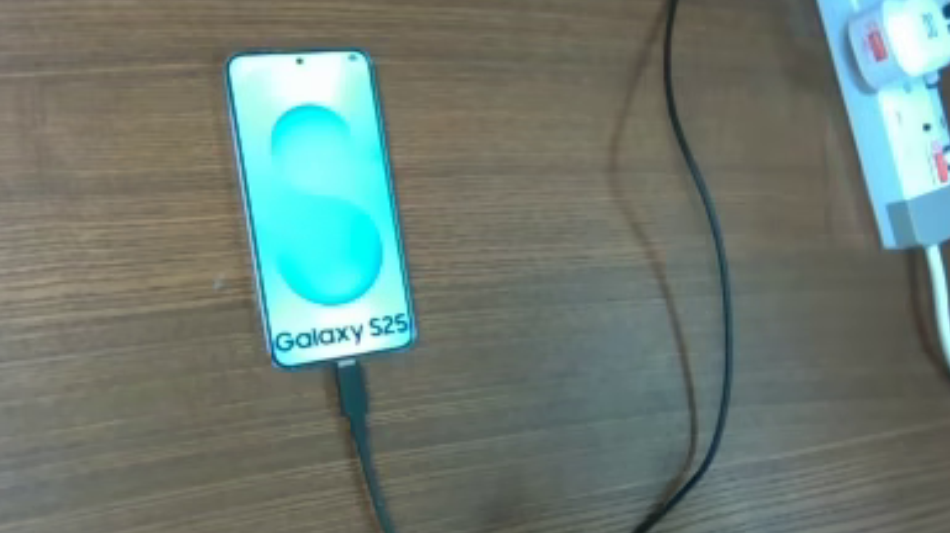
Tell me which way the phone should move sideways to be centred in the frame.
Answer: right
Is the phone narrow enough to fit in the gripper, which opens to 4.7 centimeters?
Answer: no
